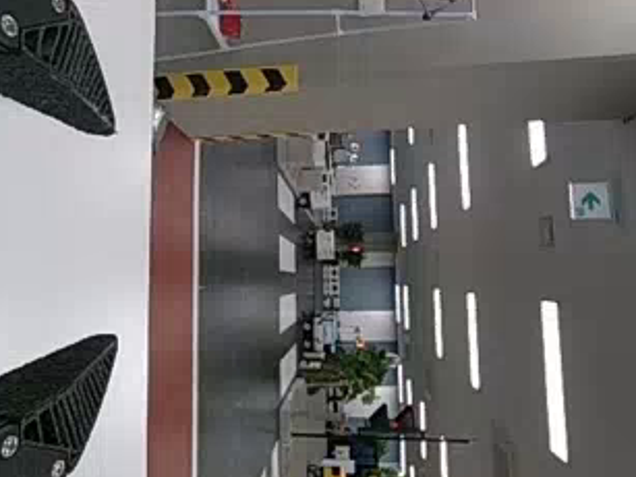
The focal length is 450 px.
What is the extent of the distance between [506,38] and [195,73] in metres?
1.45

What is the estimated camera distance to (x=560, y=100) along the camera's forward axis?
2.47m

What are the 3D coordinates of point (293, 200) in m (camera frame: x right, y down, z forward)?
(-0.485, -0.727, 8.495)

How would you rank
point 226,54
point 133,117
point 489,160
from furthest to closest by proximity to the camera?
point 489,160, point 226,54, point 133,117

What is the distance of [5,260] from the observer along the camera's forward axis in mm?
278

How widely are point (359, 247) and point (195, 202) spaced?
9685 millimetres

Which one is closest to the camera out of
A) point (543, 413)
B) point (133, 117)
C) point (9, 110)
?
point (9, 110)

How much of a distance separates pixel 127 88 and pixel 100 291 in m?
0.21

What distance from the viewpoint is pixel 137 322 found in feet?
1.49

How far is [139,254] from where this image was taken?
461 mm

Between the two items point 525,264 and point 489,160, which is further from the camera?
point 489,160

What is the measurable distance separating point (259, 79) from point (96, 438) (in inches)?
79.43

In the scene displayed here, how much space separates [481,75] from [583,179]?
164.4 cm

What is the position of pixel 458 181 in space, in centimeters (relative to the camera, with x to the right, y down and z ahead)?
(219.9, -90.0, 721.7)

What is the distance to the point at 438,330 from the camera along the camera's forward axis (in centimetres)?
887.8

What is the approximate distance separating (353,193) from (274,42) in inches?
419.30

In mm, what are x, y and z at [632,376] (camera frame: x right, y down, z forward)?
(1875, 823, 2808)

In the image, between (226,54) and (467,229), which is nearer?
(226,54)

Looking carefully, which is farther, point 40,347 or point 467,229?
point 467,229

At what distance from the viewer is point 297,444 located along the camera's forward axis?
7.50 metres

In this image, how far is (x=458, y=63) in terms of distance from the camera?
207.2cm

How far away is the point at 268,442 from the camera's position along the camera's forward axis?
546.5cm

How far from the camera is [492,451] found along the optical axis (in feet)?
18.33
